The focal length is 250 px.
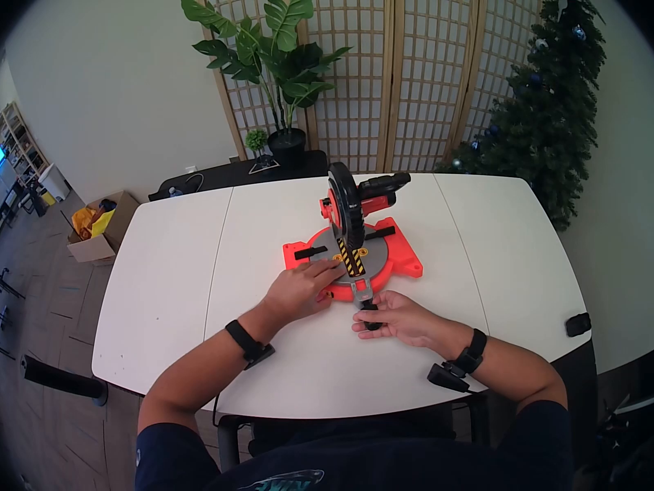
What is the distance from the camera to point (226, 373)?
1.041ft

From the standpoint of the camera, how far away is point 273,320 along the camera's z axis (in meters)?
0.372

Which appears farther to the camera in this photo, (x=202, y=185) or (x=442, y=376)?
(x=202, y=185)

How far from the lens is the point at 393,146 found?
49.62 inches

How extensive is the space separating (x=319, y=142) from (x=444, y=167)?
26.68 inches

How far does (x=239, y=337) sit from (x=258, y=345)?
3.3 cm

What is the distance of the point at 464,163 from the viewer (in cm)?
107.2

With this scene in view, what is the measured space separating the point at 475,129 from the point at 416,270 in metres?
1.215

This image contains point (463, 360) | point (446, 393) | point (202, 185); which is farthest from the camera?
point (202, 185)

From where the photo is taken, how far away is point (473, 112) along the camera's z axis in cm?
106.0

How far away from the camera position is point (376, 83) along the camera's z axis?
0.980 metres

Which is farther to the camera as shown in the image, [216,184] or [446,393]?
[216,184]

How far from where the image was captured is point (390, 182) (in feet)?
1.087

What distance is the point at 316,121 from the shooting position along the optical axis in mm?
1149

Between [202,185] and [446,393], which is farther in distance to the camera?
[202,185]

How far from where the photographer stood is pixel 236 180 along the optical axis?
3.871ft

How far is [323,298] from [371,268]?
4.04 inches

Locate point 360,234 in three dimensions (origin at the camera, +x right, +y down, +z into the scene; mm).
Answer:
(47, -15, 357)

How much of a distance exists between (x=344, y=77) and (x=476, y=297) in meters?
1.033

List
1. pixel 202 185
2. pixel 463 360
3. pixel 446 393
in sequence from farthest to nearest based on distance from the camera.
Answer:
1. pixel 202 185
2. pixel 446 393
3. pixel 463 360

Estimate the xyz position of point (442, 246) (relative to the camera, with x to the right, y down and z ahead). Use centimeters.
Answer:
(27.0, 0.1, 54.3)

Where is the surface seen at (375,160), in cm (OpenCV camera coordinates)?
(27.0, -47.6, 133.6)

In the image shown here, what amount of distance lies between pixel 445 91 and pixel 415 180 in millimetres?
759
